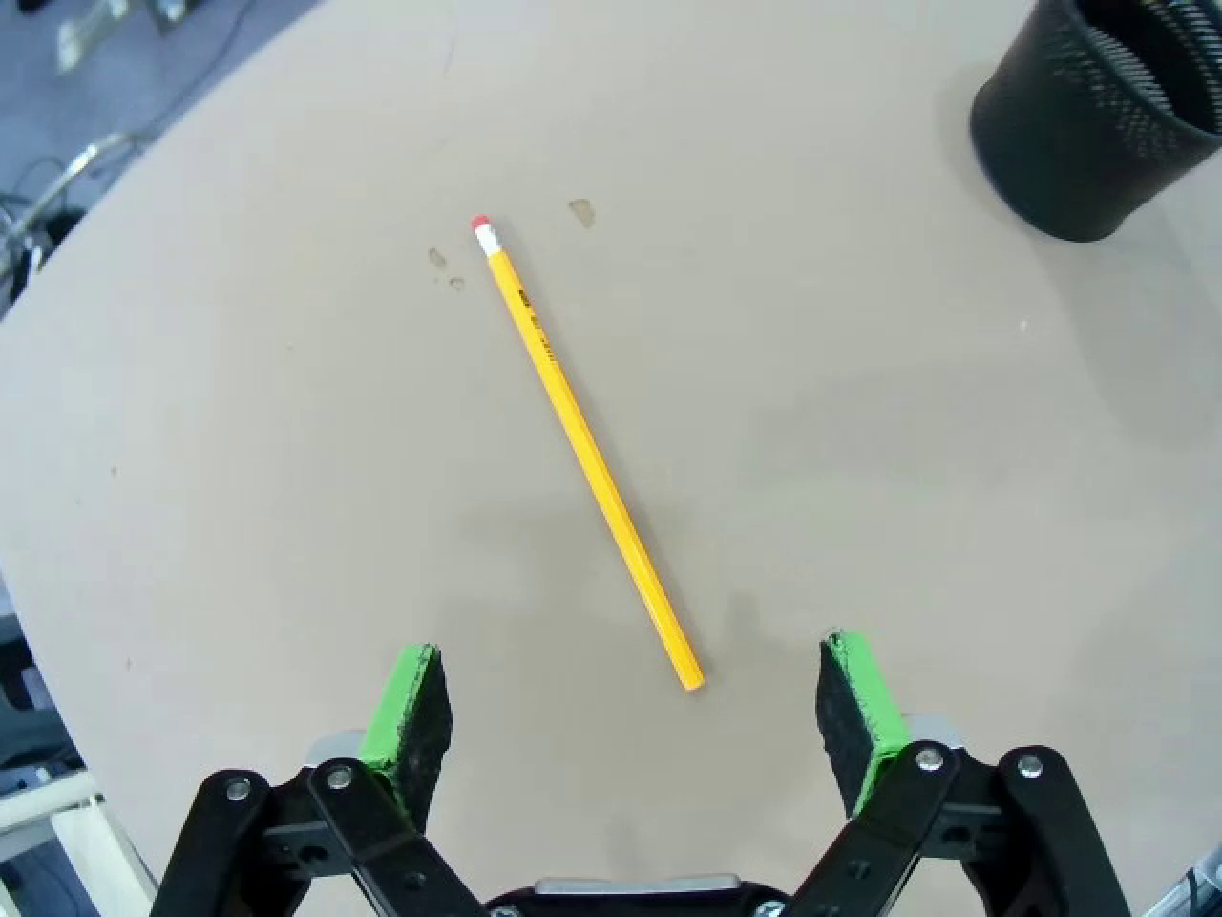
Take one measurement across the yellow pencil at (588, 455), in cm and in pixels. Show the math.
Real size ≈ 18.9 cm
Edge pixels: (477, 217), (697, 688)
Apparent size = √((697 − 477)² + (688 − 217)²) = 520 px
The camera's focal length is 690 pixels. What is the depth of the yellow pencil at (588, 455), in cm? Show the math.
Depth = focal length × real size / apparent size = 690 × 18.9 / 520 = 25.1 cm
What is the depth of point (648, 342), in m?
0.241
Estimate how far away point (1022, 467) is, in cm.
22.1
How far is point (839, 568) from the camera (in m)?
0.229
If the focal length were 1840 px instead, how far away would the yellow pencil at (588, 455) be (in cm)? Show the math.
Depth = focal length × real size / apparent size = 1840 × 18.9 / 520 = 66.9 cm
